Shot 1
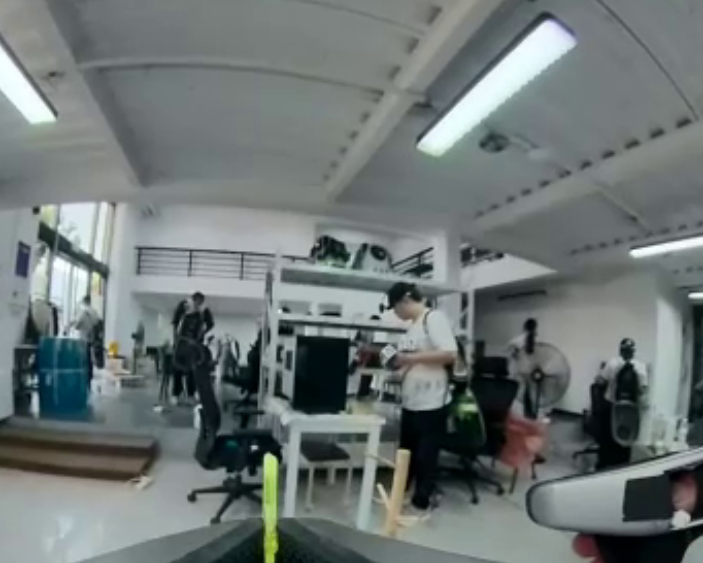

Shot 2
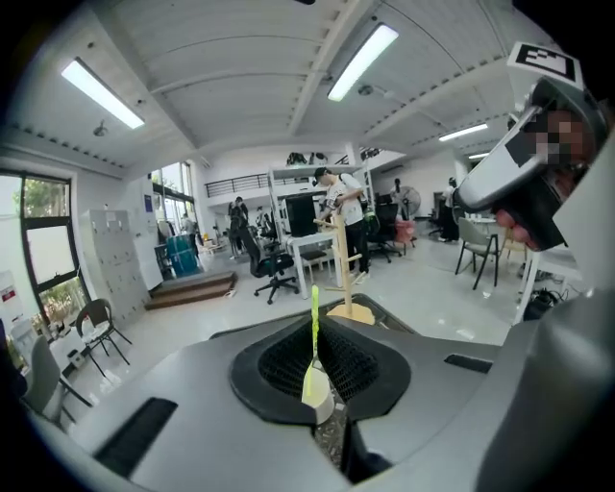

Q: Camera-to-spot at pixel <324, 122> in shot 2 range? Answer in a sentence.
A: Looking through the camera, the spot at pixel <324, 122> in shot 2 is about 2.32 metres away.
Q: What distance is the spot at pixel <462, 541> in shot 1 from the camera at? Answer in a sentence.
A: The camera is separated from the spot at pixel <462, 541> in shot 1 by 1.53 metres.
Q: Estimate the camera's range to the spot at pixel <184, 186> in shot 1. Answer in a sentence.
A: In camera coordinates, the spot at pixel <184, 186> in shot 1 has a depth of 2.73 metres.
